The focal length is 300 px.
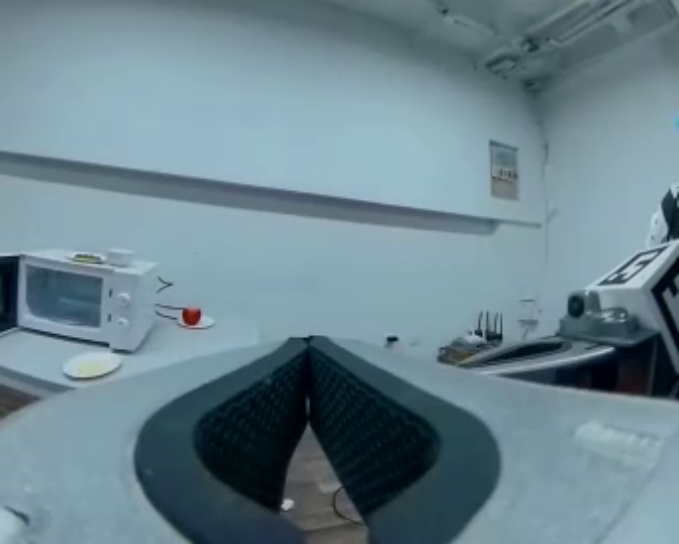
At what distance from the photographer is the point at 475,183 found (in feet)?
8.50

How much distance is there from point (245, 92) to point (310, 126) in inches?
20.84

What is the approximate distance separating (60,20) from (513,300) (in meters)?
4.77

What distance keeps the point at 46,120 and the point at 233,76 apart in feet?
4.45

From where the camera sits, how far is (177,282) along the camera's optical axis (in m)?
1.90

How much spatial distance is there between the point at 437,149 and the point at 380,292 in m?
1.31

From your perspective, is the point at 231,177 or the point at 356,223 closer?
the point at 231,177

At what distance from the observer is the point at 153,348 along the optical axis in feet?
2.99

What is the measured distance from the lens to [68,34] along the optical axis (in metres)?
1.18

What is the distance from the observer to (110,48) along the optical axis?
1335 millimetres

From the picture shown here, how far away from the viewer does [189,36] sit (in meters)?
1.52

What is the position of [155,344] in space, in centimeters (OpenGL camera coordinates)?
(-61.8, -27.6, -95.1)

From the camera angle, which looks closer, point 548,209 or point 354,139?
point 354,139

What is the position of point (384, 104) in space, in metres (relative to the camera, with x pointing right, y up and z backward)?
(0.384, 1.324, -2.145)

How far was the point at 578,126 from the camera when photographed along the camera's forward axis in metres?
2.51

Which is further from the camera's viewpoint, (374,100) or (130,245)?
(374,100)

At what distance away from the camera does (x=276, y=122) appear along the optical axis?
186.2cm

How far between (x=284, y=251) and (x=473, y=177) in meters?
1.83

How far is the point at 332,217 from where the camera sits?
222.1cm

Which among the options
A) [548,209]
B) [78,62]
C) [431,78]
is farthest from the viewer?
[548,209]

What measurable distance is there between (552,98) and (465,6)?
65.82 inches

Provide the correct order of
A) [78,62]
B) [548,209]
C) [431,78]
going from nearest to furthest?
[78,62] < [431,78] < [548,209]

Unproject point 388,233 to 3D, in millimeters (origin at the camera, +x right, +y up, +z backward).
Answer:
(393, 303, -2406)
